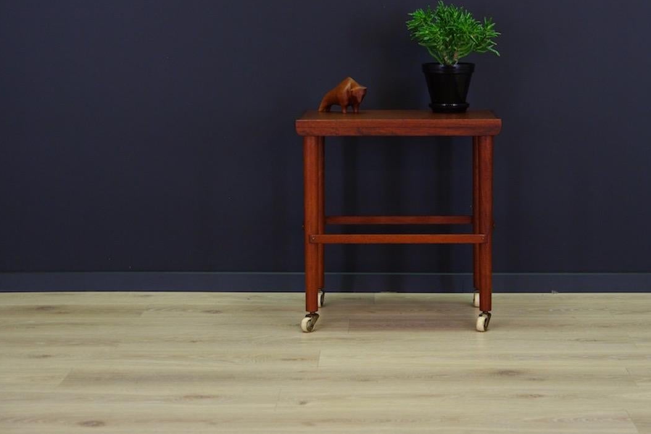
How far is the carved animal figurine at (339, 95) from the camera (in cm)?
255.1
